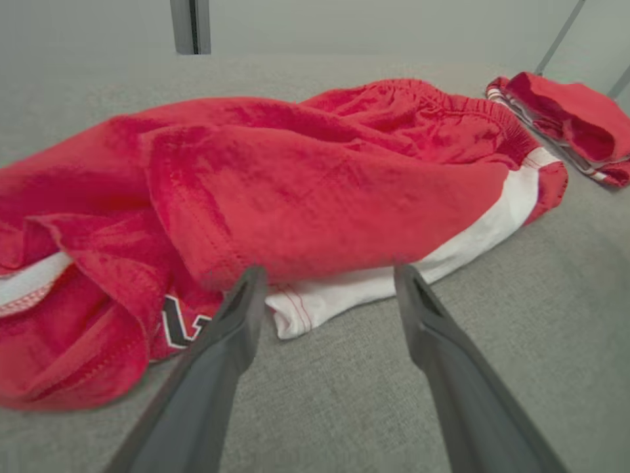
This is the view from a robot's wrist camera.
Relative to the camera, the surface at 553,430 sits at a depth of 14 cm.
Straight-line distance, the surface at 520,381 to the surface at 377,48: 79 cm.
Depth-wise, of the surface at 520,381 and the surface at 258,203, the nearer is the surface at 258,203.
The distance from the camera to the surface at 377,48 is 75 cm.
